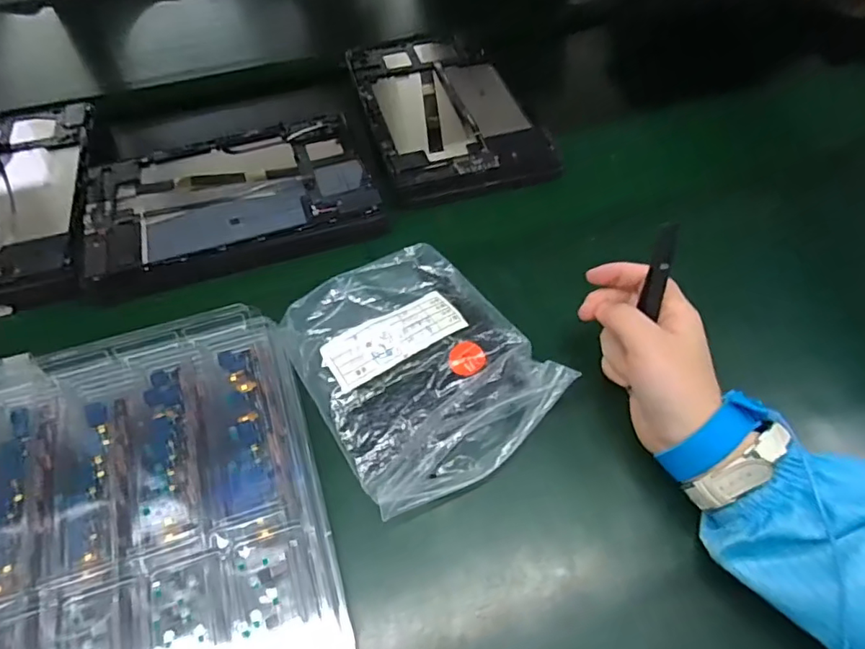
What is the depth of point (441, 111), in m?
0.51
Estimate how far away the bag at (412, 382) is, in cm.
35.5
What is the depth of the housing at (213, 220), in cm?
45.7
